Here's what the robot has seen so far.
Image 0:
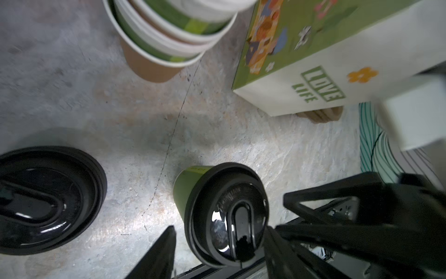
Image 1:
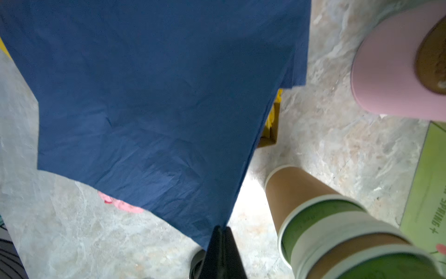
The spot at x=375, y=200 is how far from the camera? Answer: Roughly 244 millimetres
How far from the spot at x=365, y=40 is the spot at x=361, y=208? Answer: Roughly 176 millimetres
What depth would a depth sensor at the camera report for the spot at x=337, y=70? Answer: Roughly 191 millimetres
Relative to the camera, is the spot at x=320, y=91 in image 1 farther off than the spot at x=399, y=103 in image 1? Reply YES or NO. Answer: YES
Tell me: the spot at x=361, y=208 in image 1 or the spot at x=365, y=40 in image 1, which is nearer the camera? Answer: The spot at x=361, y=208 in image 1
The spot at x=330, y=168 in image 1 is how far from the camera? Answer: Roughly 228 millimetres
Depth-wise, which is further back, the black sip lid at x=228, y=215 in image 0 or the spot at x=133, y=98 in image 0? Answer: The spot at x=133, y=98 in image 0
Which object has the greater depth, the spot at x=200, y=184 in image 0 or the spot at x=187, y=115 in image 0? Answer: The spot at x=187, y=115 in image 0
